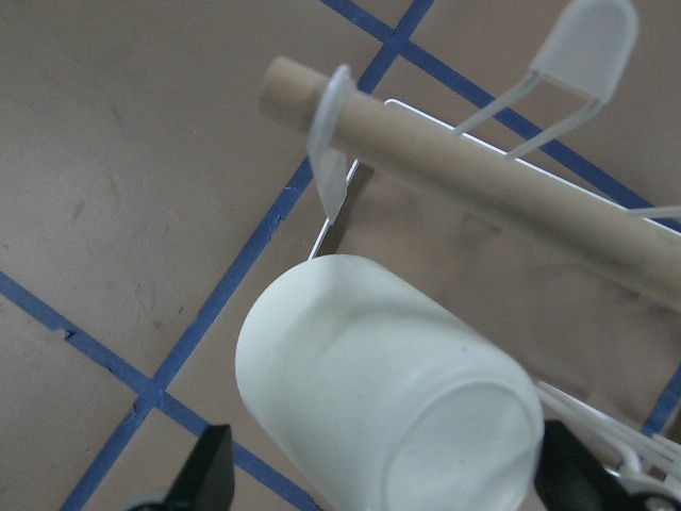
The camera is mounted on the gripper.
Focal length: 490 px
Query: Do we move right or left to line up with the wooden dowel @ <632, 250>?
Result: Right.
